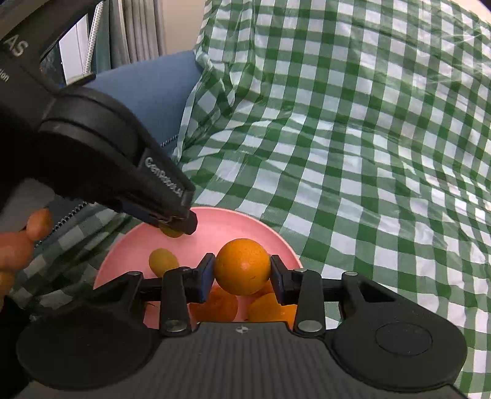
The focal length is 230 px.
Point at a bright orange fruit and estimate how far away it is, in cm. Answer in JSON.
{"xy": [242, 268], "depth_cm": 11.9}
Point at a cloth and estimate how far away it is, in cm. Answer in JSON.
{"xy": [336, 122], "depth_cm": 43.4}
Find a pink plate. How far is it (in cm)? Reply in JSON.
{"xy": [218, 226], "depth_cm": 25.0}
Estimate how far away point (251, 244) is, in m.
0.130
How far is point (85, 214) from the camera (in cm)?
23.7
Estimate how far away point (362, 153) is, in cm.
37.5
